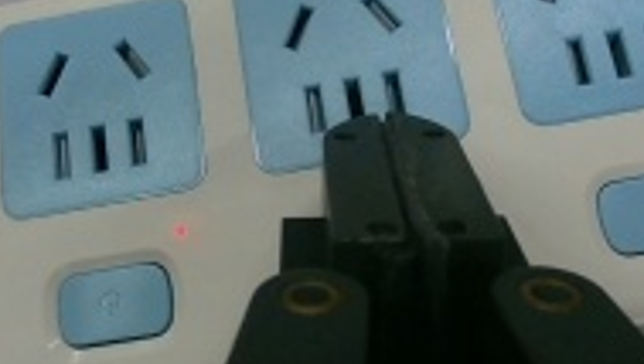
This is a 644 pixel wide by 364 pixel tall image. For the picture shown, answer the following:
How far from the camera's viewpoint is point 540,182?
4.45 inches

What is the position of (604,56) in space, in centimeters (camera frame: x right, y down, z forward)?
(4.5, -2.0, 11.5)

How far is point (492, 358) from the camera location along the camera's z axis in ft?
0.240

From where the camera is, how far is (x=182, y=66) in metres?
0.121

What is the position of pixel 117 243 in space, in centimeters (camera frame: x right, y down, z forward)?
(-3.2, 0.9, 11.7)

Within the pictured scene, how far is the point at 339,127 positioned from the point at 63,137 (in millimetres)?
46

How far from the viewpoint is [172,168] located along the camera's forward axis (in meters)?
0.118

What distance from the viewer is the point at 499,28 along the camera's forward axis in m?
0.117

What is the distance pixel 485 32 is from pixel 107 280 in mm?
72

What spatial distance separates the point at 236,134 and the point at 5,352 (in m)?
0.049

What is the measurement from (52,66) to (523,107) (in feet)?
0.255

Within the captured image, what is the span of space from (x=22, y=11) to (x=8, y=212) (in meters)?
0.035

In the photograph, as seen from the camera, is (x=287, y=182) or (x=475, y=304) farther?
(x=287, y=182)

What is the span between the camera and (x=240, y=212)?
0.381 feet

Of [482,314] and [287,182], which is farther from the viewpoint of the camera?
[287,182]

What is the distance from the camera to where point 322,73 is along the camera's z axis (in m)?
0.119

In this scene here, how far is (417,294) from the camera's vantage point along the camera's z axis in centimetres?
7.7

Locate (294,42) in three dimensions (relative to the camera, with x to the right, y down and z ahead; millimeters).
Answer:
(-4, -23, 120)

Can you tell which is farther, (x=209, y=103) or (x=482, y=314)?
(x=209, y=103)

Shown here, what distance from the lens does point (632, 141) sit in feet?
0.370

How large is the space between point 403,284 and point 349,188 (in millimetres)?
14
